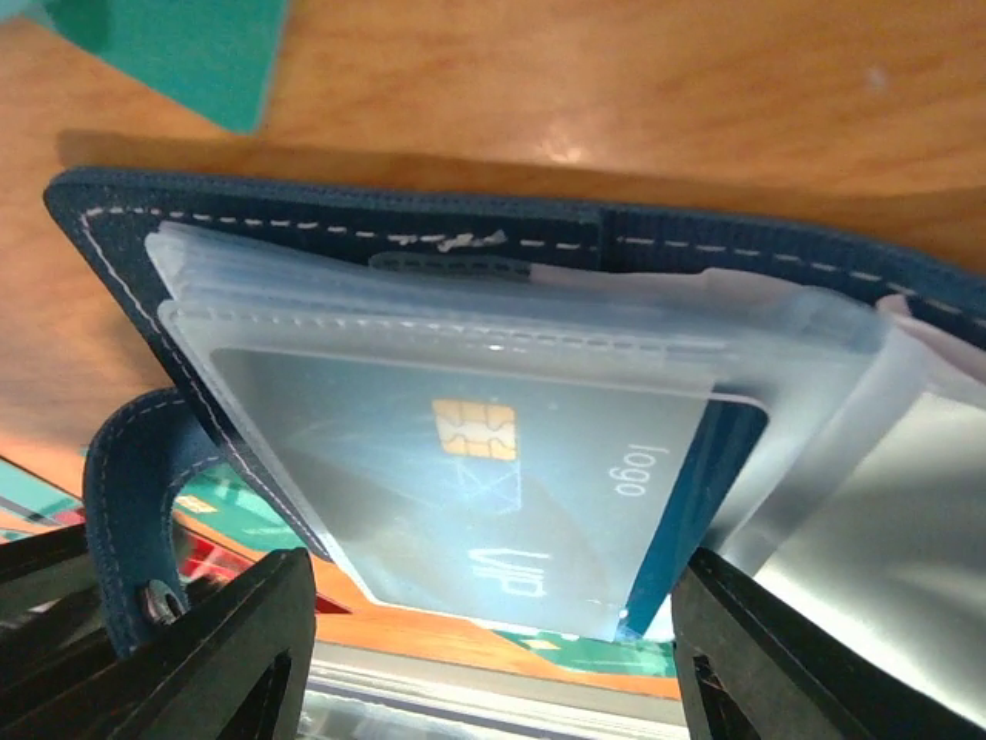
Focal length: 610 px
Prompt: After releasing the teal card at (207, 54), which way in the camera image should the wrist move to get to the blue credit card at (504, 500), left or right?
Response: right

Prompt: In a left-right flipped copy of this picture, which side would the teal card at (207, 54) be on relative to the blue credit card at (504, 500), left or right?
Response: right

